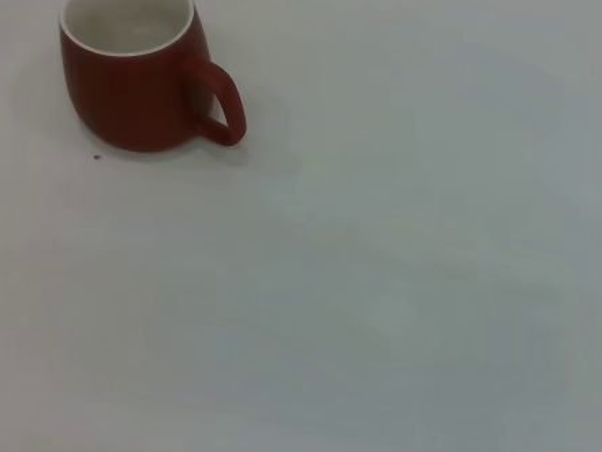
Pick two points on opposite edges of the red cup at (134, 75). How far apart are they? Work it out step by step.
Actual size ≈ 9.8 cm
Opposite edges: (75, 106), (205, 40)
Size in the image = √((205 - 75)² + (106 - 40)²) = 146 px
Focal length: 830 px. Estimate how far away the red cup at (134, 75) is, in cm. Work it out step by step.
Depth = focal length · actual size / size in the image = 830 · 9.8 / 146 = 55.7 cm
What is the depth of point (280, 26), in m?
0.66
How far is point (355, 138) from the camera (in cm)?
60.7
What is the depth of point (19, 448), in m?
0.47
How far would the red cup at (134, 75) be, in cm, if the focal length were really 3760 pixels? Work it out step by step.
Depth = focal length · actual size / size in the image = 3760 · 9.8 / 146 = 252.4 cm
